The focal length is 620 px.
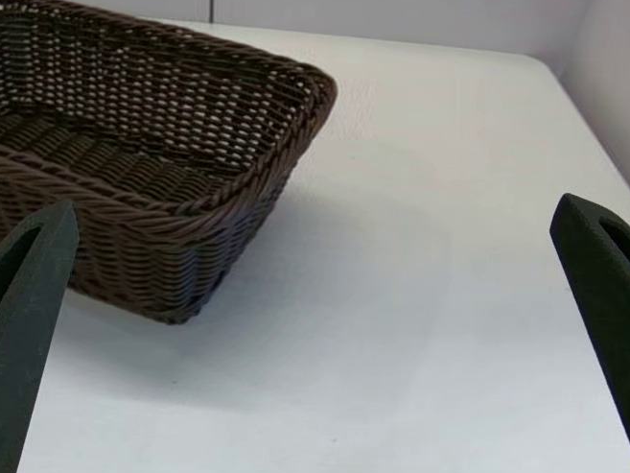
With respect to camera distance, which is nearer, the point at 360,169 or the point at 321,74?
the point at 321,74

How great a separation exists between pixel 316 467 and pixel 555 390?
141 mm

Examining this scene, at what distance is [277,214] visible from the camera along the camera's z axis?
1.431 ft

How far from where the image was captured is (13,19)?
447 mm

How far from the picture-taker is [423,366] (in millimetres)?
341

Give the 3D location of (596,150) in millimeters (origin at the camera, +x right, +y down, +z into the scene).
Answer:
(245, -75, 567)

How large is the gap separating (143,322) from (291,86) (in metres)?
0.184

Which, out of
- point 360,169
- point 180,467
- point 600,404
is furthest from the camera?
point 360,169

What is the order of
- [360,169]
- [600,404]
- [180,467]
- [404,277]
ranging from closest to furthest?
1. [180,467]
2. [600,404]
3. [404,277]
4. [360,169]

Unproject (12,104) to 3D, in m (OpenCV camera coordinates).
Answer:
(-0.245, -0.107, 0.480)

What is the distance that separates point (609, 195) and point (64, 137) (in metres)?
0.431

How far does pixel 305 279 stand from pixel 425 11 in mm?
426

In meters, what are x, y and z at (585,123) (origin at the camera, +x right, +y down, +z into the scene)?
(0.251, -0.106, 0.606)

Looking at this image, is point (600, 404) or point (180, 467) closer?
point (180, 467)

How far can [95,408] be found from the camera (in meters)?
0.292

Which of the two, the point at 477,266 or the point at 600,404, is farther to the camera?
the point at 477,266

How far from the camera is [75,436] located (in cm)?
27.9

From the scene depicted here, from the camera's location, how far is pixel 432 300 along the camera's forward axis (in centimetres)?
38.6

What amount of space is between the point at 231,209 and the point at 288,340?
0.305ft

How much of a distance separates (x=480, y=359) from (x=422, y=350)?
0.032m

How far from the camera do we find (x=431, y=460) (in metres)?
0.296

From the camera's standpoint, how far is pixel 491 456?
0.994ft

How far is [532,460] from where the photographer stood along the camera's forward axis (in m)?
0.304
